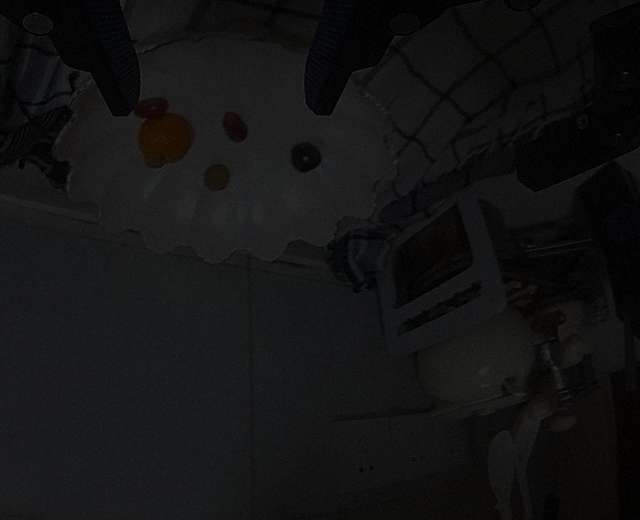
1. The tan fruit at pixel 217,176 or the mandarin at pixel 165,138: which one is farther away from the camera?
tan fruit
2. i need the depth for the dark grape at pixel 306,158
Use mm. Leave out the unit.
391
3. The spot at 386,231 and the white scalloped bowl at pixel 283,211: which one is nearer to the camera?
white scalloped bowl at pixel 283,211
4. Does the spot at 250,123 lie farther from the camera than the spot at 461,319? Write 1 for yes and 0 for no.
0
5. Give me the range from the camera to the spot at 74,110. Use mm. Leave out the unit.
252
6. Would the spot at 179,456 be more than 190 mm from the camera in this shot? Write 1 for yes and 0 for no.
1
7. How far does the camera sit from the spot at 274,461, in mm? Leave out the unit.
427
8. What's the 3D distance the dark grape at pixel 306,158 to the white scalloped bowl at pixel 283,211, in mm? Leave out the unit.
75
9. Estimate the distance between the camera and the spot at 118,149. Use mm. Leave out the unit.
354
